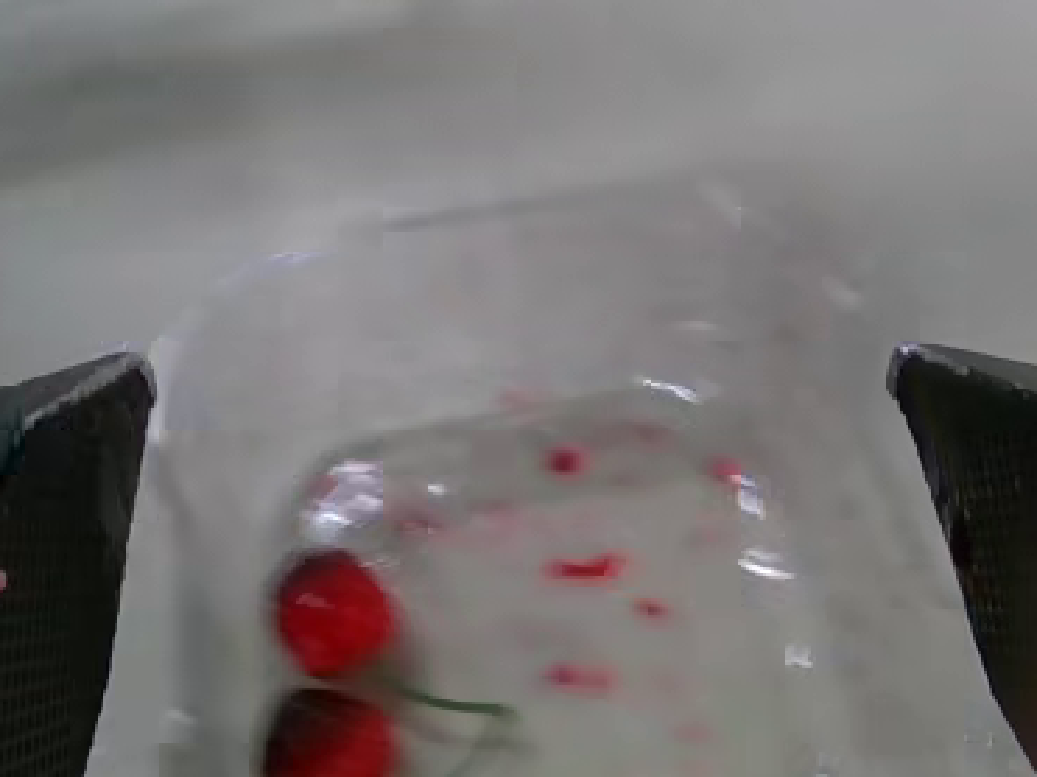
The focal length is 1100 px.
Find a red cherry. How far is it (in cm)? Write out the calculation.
Location: (336, 619)
Edges: (295, 566), (366, 660)
Apparent size = sqrt((366 - 295)^2 + (660 - 566)^2) = 118 px
Physical size ≈ 2.7 cm
Distance from the camera = focal length * physical size / apparent size = 1100 * 2.7 / 118 = 25.2 cm
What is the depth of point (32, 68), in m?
0.374
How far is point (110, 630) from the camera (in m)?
0.086
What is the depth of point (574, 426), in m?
0.282
